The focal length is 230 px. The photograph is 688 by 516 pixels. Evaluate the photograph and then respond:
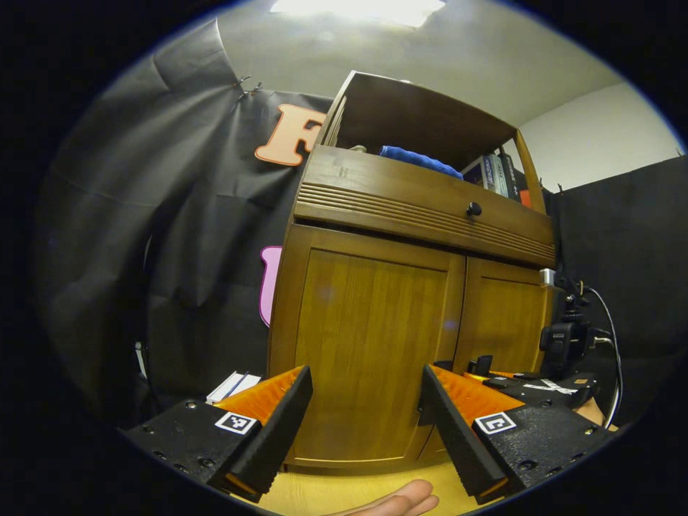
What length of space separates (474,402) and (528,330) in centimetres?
38.8

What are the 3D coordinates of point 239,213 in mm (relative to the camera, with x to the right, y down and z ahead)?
(-318, -150, 633)

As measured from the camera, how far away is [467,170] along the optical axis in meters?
0.62

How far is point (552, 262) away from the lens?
34.5 cm

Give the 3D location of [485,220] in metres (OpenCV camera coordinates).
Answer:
(0.243, -0.076, 0.337)

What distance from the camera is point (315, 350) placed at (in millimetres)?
275

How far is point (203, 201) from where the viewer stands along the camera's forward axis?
568 mm

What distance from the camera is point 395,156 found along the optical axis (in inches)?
14.44

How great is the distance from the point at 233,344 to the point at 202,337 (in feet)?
0.34

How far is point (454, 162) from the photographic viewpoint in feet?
2.37

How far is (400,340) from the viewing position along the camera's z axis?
29.1 centimetres

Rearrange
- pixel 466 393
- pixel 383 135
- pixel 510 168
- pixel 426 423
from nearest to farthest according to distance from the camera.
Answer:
pixel 466 393
pixel 426 423
pixel 510 168
pixel 383 135

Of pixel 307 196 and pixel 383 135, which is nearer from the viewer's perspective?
pixel 307 196

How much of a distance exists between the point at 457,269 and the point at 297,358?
0.28 metres

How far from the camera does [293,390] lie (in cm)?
11.4

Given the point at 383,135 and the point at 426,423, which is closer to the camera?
the point at 426,423

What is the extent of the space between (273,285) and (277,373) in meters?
0.42

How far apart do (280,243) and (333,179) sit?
0.41 meters

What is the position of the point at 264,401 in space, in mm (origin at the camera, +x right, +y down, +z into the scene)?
(-45, 87, 95)

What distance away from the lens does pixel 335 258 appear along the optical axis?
0.30 meters

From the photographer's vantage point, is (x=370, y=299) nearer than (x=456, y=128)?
Yes

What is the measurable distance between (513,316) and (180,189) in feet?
2.71

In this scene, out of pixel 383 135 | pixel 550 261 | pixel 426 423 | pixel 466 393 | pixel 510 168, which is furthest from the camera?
pixel 383 135
